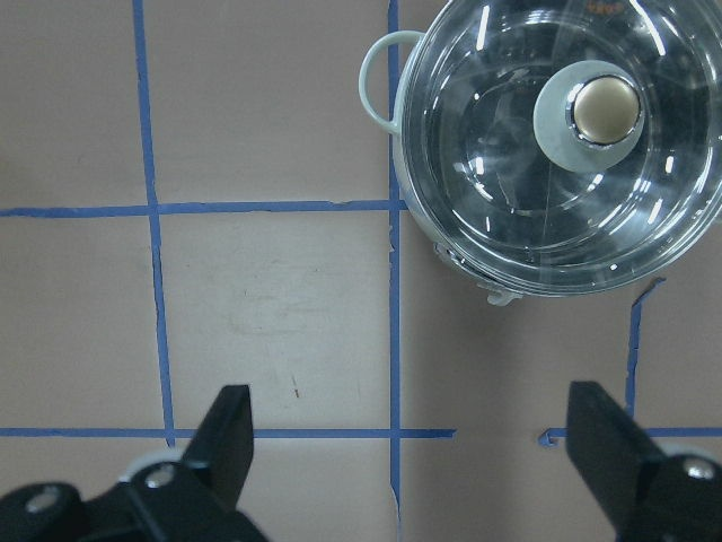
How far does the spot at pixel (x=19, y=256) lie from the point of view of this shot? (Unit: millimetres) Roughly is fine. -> 529 millimetres
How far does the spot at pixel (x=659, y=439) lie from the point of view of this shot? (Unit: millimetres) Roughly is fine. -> 538 millimetres
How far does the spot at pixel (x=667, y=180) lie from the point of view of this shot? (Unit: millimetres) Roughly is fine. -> 398 millimetres
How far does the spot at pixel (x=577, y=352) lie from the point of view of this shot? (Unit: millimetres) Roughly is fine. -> 526 millimetres
